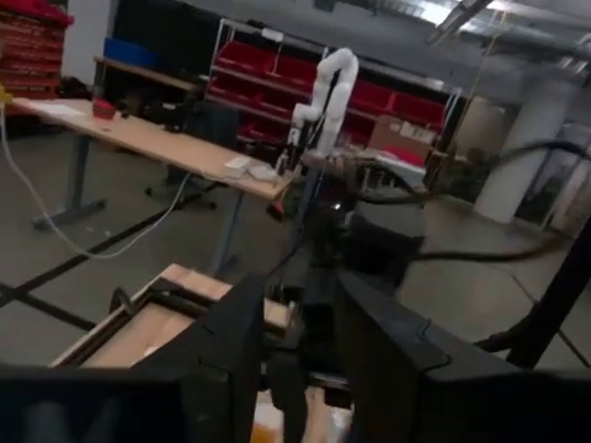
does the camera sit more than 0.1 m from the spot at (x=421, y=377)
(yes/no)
no
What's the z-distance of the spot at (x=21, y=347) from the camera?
1.64 m
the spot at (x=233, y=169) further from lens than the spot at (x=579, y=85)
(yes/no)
no
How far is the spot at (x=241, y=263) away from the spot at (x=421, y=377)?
2.95 m
